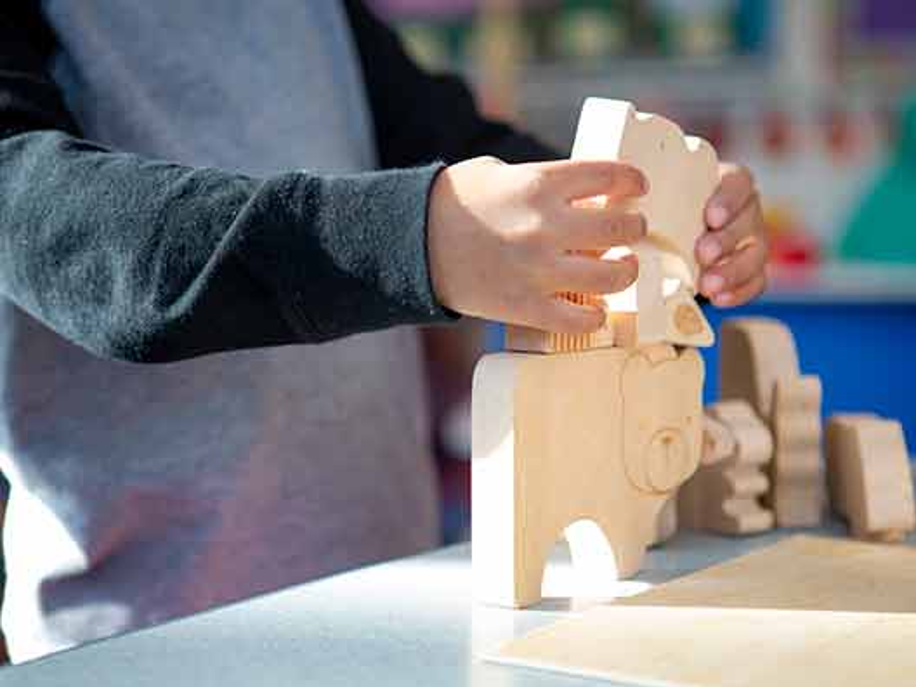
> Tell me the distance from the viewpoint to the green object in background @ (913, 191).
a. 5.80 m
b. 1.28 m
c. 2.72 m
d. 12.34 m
c
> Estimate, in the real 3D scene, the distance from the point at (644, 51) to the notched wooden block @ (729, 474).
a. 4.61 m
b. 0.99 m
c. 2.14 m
c
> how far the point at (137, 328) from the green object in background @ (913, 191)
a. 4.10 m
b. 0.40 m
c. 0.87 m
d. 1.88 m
d
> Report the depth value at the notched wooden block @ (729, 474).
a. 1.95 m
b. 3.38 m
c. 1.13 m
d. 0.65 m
c
